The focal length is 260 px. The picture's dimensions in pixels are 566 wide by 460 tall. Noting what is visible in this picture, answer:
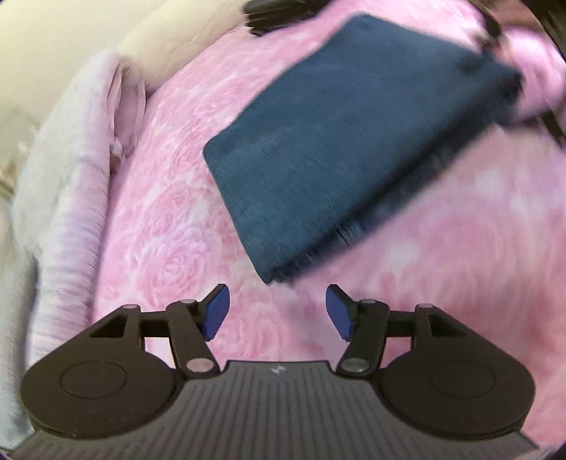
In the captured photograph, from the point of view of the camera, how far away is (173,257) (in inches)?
12.06

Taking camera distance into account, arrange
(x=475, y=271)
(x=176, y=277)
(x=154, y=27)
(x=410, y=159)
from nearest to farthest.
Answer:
(x=475, y=271) → (x=410, y=159) → (x=176, y=277) → (x=154, y=27)

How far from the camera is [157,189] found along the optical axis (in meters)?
0.43

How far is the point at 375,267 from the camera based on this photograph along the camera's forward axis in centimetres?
17.1

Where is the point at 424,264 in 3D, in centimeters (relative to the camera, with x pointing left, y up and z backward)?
(-9.6, -2.5, -15.2)

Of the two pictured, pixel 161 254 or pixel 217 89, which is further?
pixel 217 89

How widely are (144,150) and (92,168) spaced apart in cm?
14.7

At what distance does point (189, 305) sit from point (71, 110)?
71.0 centimetres

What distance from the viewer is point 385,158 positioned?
0.18 metres

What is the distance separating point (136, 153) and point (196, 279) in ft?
1.73

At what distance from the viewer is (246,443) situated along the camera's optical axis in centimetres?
3.6

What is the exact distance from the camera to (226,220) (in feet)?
0.92

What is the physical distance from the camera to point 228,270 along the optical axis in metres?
0.24

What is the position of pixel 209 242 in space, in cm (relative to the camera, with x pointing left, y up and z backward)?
(7.4, -1.7, -28.0)

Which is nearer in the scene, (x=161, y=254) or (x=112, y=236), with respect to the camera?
(x=161, y=254)

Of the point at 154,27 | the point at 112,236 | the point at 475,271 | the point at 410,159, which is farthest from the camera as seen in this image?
the point at 154,27

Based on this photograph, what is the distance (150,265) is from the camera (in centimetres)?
32.8

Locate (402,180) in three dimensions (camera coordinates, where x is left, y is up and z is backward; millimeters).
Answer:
(-94, 35, -182)

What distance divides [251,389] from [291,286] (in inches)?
5.89

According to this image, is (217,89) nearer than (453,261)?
No

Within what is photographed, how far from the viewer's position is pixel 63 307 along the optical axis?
32.1cm

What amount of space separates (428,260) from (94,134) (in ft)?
2.28

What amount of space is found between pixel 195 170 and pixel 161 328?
0.33 m
